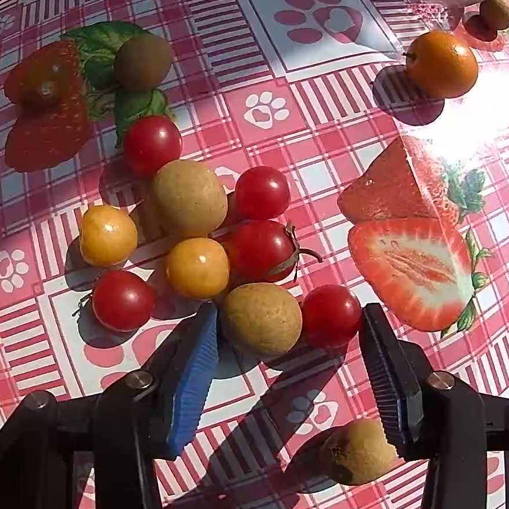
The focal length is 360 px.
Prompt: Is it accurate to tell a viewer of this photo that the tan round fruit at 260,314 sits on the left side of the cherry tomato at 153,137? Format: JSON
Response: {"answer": "no"}

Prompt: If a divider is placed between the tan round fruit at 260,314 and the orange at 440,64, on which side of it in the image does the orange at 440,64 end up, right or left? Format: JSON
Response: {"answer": "right"}

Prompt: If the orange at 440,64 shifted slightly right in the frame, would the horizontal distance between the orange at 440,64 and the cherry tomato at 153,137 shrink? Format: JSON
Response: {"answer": "no"}

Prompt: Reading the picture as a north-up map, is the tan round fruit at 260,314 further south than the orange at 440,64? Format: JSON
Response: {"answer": "yes"}

